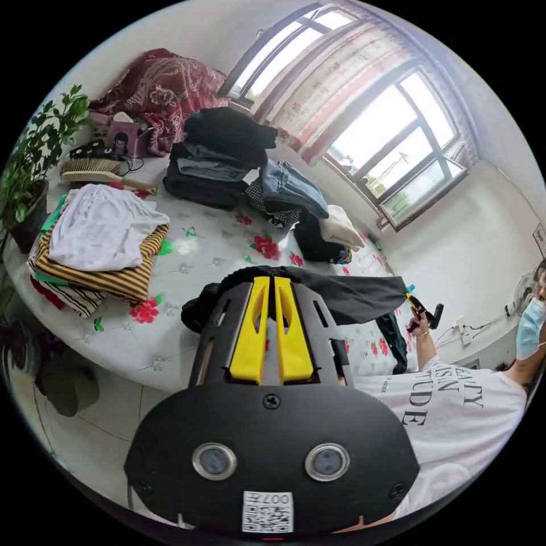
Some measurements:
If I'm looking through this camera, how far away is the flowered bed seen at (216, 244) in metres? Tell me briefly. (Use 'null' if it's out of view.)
Estimated at 0.577 m.

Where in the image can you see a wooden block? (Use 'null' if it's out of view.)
null

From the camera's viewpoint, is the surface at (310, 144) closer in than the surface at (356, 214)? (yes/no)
yes

